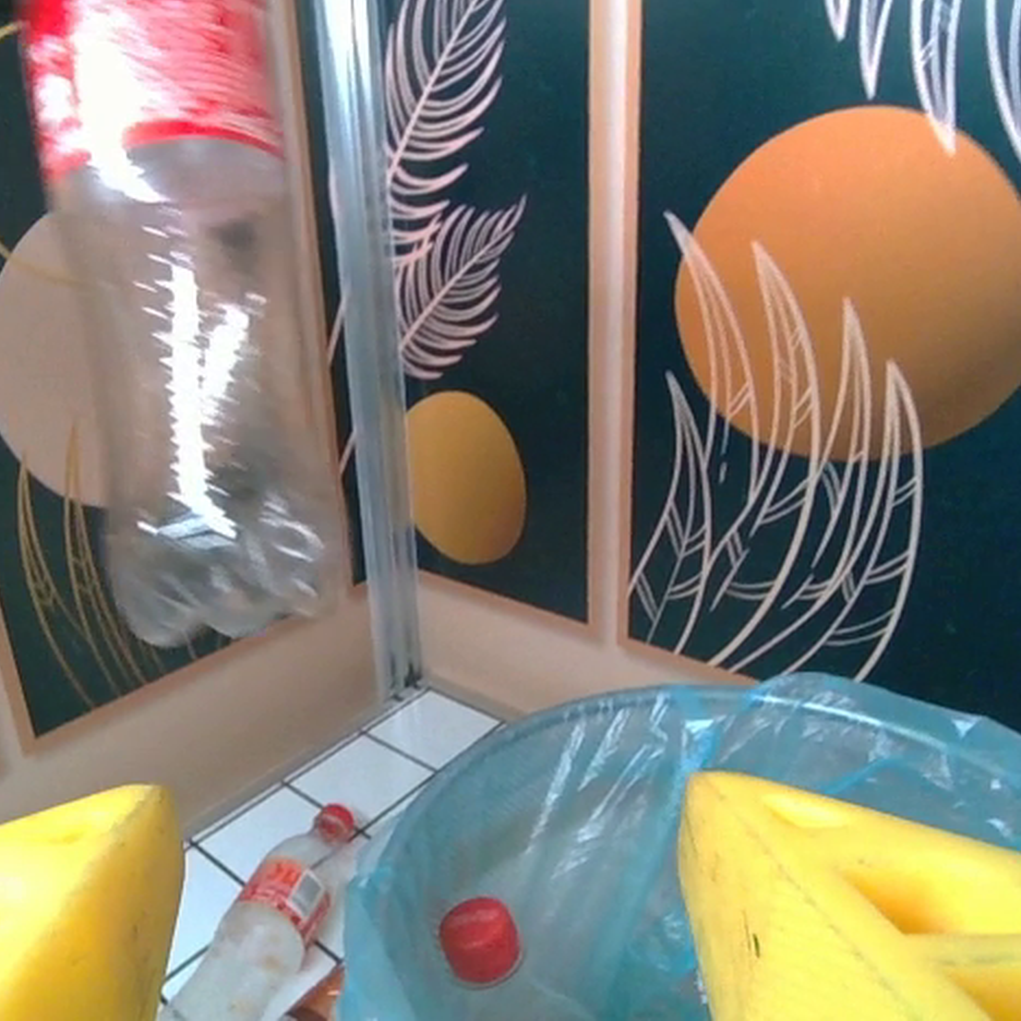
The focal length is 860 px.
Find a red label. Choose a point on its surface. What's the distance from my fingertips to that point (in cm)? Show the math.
Where the fingertips would meet: pixel (424, 824), depth ≈ 9.3 cm
Red label: pixel (136, 59), depth ≈ 19.8 cm
Ahead = object depth - fingertip depth = 19.8 - 9.3 = 10.5 cm
Right of the fingertips ≈ -6.4 cm
Down from the fingertips ≈ -13.8 cm
Distance = √(ahead² + right² + down²) = √(10.5² + (-6.4)² + (-13.8)²) = 18.5 cm
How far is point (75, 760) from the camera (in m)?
0.725
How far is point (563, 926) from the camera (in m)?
0.382
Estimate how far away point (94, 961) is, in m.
0.071
